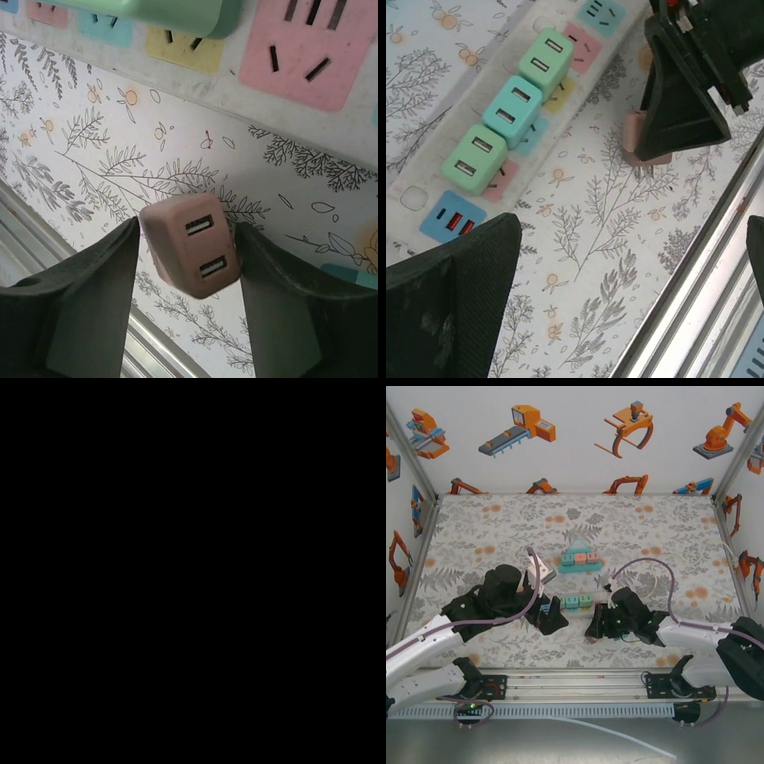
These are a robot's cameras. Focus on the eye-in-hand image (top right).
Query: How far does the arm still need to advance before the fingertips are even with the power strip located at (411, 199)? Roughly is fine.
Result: About 0.07 meters
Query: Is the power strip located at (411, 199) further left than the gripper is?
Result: Yes
